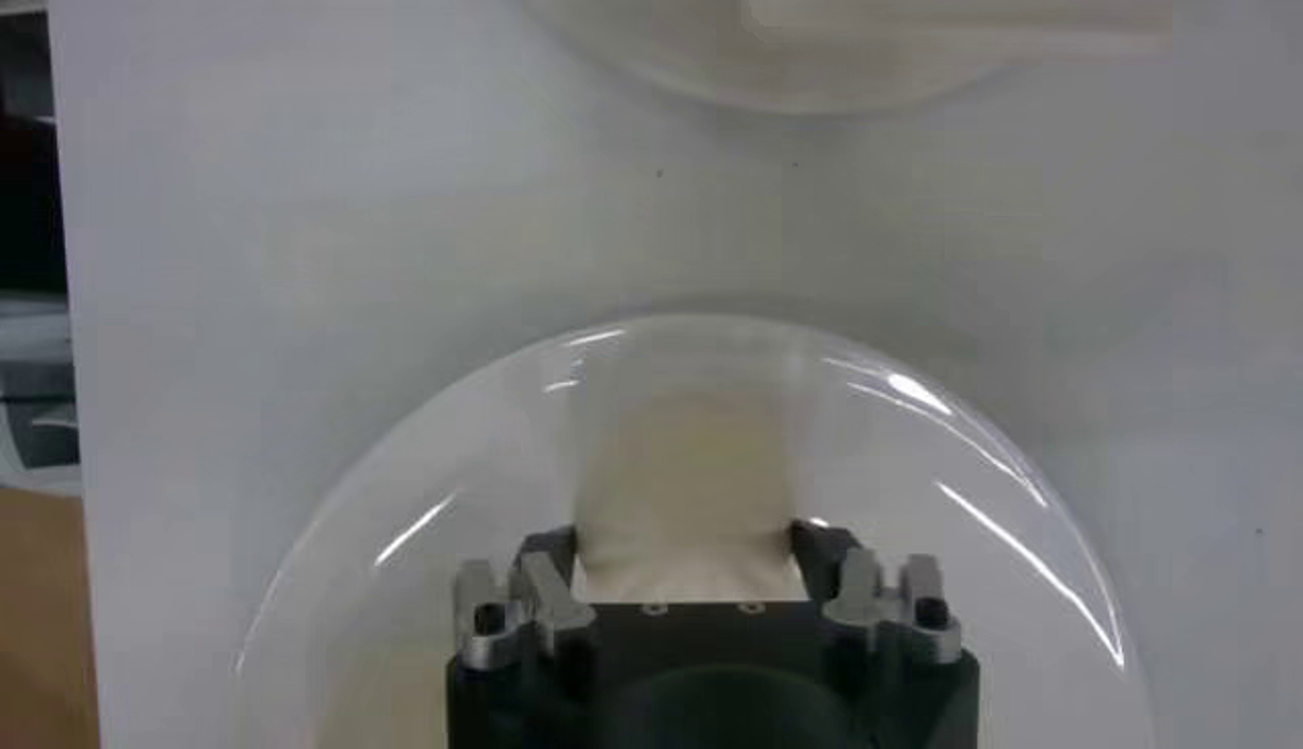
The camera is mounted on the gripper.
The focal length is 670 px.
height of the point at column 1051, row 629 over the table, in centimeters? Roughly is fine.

The point at column 1051, row 629 is 2 cm above the table.

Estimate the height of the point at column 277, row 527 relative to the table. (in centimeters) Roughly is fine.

Relative to the table, the height of the point at column 277, row 527 is 0 cm.

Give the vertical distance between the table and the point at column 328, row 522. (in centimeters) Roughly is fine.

Relative to the table, the height of the point at column 328, row 522 is 3 cm.

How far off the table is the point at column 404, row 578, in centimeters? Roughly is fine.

Measured up from the table, the point at column 404, row 578 is at 2 cm.

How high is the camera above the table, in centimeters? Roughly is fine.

The lens's height over the table is 25 cm.

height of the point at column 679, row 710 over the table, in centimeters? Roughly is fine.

Measured up from the table, the point at column 679, row 710 is at 14 cm.

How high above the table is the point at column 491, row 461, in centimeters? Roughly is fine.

Relative to the table, the height of the point at column 491, row 461 is 2 cm.

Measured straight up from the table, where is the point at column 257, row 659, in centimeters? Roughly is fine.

Relative to the table, the height of the point at column 257, row 659 is 3 cm.

